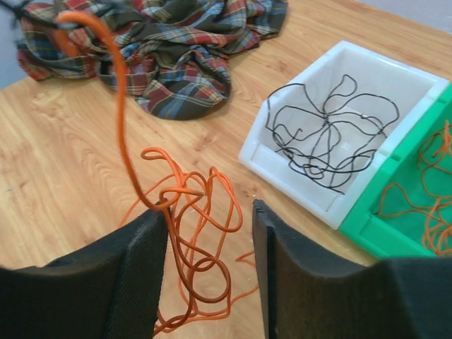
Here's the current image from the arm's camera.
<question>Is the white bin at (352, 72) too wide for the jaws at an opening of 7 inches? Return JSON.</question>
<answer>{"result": false}</answer>
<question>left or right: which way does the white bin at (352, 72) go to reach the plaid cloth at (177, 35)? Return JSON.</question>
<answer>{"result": "left"}</answer>
